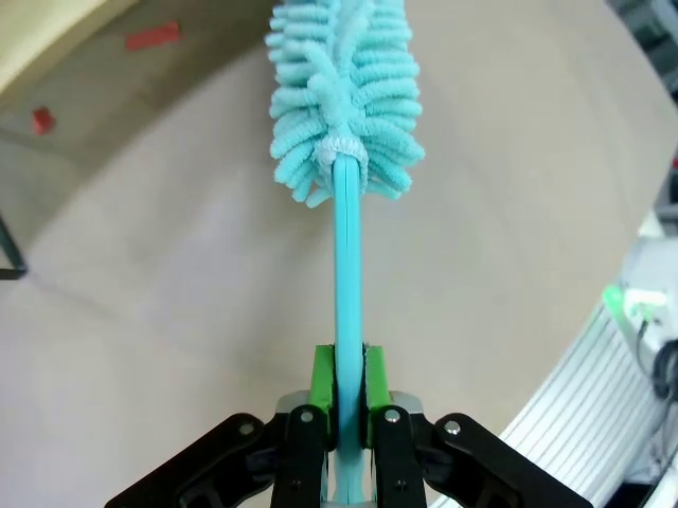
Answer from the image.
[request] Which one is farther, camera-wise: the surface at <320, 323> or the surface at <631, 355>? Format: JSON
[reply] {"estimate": "surface at <631, 355>"}
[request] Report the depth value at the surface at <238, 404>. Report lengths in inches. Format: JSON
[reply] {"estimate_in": 10.8}
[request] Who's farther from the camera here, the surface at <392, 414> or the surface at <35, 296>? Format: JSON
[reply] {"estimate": "surface at <35, 296>"}
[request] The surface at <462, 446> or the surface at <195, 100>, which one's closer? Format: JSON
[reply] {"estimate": "surface at <462, 446>"}
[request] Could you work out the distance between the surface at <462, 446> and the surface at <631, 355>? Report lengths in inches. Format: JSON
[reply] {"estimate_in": 27.1}
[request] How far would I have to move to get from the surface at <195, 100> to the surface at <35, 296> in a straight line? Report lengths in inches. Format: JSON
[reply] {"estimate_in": 8.3}
